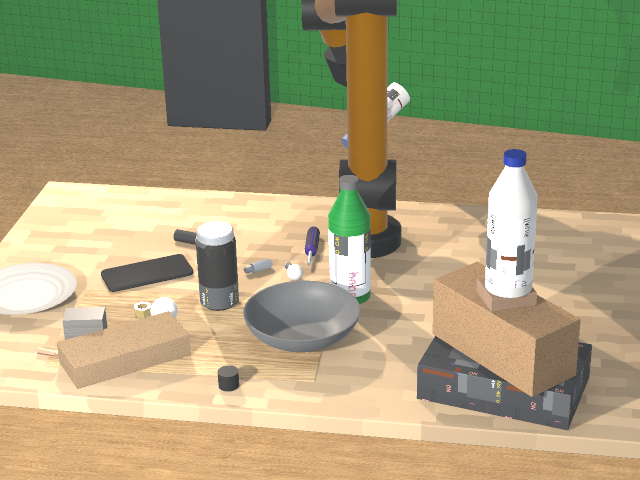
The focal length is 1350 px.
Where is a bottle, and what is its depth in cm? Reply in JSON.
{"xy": [511, 229], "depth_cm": 179.6}
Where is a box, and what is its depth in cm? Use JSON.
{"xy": [508, 335], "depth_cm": 183.5}
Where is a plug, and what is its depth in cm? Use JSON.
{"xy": [258, 266], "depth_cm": 226.7}
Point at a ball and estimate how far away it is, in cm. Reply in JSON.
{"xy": [164, 306], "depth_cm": 210.8}
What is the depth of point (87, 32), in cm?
529.9
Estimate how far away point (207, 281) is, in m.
2.137
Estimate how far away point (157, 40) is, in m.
5.215
